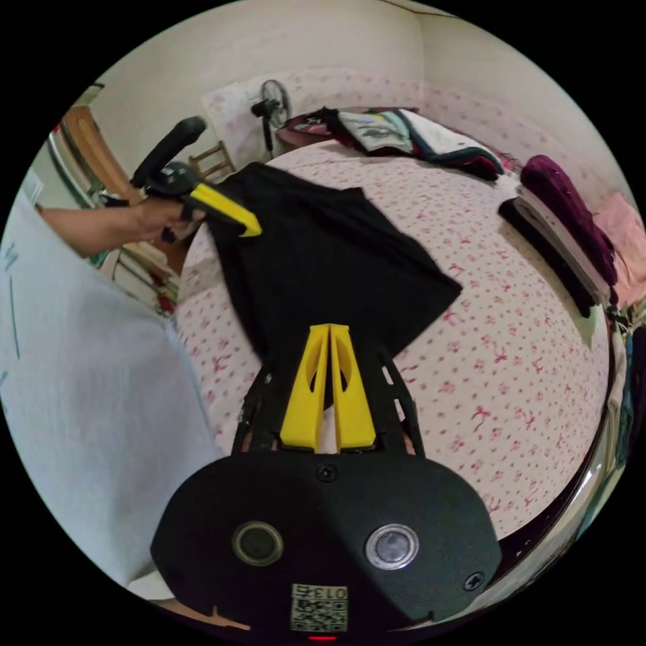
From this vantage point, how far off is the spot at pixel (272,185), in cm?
Depth: 38.4 cm.

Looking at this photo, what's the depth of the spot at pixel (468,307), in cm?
Roughly 22.3 cm from the viewpoint.

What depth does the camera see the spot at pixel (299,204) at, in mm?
Depth: 327 mm.

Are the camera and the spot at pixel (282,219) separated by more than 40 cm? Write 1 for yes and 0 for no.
0

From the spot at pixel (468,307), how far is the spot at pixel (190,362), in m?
Somewhere around 0.416 m.

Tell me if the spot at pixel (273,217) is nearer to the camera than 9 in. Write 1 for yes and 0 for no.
0

